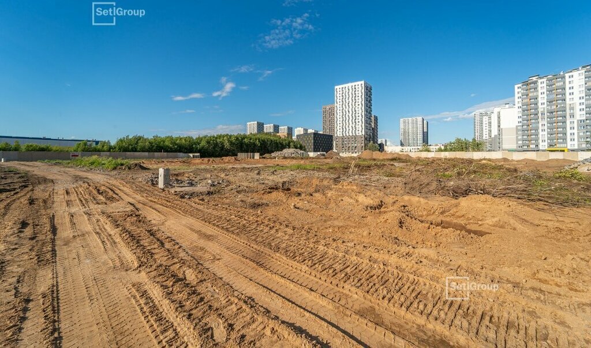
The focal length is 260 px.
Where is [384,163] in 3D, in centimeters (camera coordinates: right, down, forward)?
(1125, -132, 3278)

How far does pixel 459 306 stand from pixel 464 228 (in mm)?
4279

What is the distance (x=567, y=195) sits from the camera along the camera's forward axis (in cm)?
938

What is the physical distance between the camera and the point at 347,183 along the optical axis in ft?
45.1

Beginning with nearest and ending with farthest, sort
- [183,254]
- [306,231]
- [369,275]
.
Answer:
[369,275]
[183,254]
[306,231]

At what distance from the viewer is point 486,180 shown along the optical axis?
1291 cm

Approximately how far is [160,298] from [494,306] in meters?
4.79

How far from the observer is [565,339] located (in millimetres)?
2965

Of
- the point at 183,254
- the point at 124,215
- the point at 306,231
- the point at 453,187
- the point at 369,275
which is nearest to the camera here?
the point at 369,275

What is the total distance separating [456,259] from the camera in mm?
5031

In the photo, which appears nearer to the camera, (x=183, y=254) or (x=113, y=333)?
(x=113, y=333)

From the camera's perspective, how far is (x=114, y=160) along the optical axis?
3288 cm

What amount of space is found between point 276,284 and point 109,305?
241 cm

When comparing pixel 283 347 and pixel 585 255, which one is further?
pixel 585 255

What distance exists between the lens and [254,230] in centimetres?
715

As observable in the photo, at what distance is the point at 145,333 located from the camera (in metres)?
3.12

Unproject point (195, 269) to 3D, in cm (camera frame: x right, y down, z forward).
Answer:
(-185, 176, 476)

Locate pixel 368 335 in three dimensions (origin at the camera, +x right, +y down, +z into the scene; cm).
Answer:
(87, 192, 307)

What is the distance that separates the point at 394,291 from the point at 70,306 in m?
4.72

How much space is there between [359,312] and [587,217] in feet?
25.3

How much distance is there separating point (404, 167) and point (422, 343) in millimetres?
24942

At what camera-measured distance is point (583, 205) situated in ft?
27.0

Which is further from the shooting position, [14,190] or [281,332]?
[14,190]
